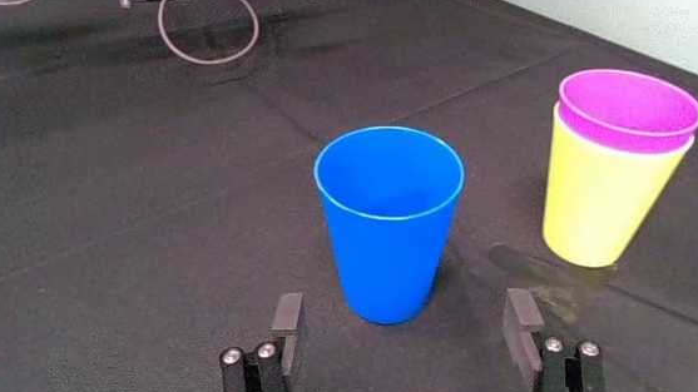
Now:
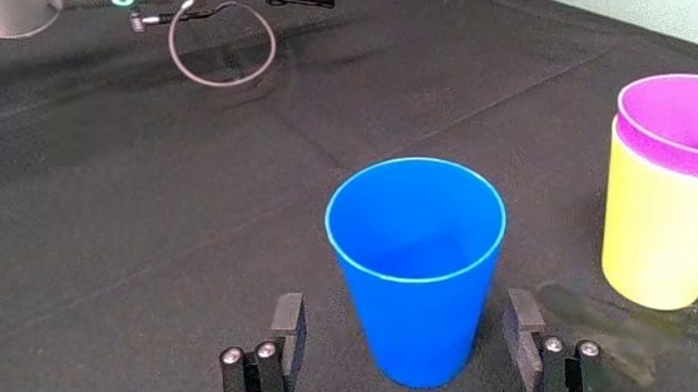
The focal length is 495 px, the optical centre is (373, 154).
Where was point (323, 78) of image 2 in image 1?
[302, 63]
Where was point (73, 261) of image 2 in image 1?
[67, 215]
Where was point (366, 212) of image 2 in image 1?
[346, 171]
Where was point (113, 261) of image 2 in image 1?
[106, 216]
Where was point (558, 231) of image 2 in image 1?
[507, 203]
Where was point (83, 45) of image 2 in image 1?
[62, 19]
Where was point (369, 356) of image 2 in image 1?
[341, 298]
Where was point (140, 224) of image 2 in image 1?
[130, 185]
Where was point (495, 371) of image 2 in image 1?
[449, 311]
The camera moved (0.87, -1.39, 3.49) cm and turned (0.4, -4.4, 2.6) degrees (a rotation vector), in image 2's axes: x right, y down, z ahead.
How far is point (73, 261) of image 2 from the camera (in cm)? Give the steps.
Match in image 1: (67, 215)
Lens distortion: small
With the camera's turn undone = (67, 215) rotated by (-0.4, 4.4, -2.6) degrees = (120, 228)
Shift in x = 120 - 73 = 47 px
Pixels from centre = 120 - 373 = -253 px
Depth = (focal length * move right - pixels from centre * move ahead) / shift = (495 * 0.87 - (-253) * 3.49) / 47 = (430.65 - (-882.97)) / 47 = 1313.62 / 47 = 27.9 cm
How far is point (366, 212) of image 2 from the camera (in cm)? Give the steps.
Match in image 1: (346, 171)
Lens distortion: small
With the camera's turn undone = (346, 171) rotated by (-0.4, 4.4, -2.6) degrees = (385, 175)
Shift in y = 175 - 212 = -37 px
Pixels from centre = 175 - 154 = 21 px
Depth = (focal length * move down - pixels from centre * move ahead) / shift = (495 * (-1.39) - 21 * 3.49) / (-37) = (-688.05 - 73.29) / (-37) = -761.34 / (-37) = 20.6 cm
